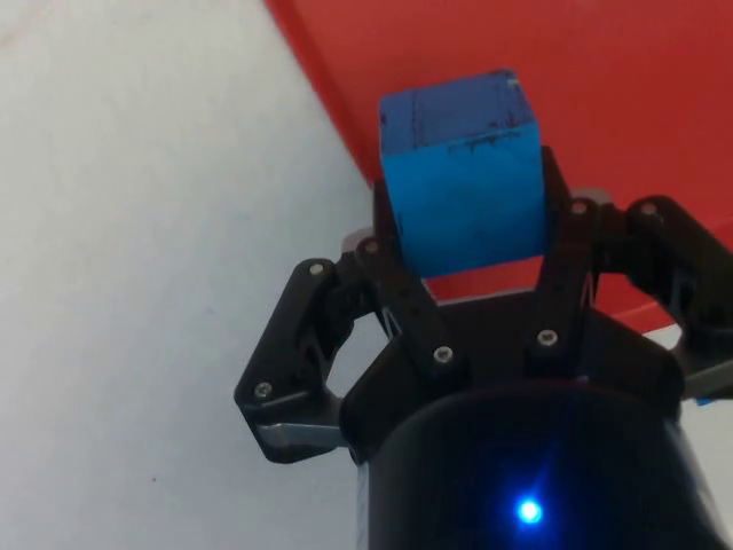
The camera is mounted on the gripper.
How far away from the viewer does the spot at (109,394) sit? 48 cm.
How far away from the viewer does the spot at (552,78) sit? 36 cm.
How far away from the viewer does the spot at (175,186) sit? 39 cm.
